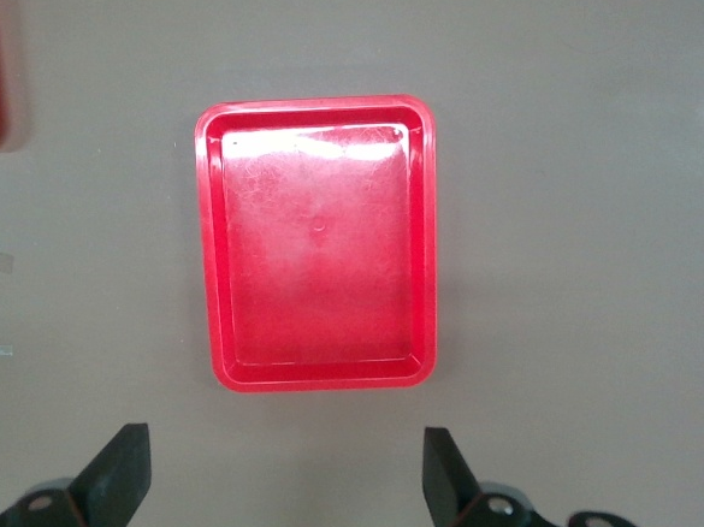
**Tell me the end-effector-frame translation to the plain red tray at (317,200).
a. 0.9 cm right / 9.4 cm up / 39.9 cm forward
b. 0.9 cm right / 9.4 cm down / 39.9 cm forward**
a

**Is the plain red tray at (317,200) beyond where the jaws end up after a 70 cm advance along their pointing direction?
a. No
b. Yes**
a

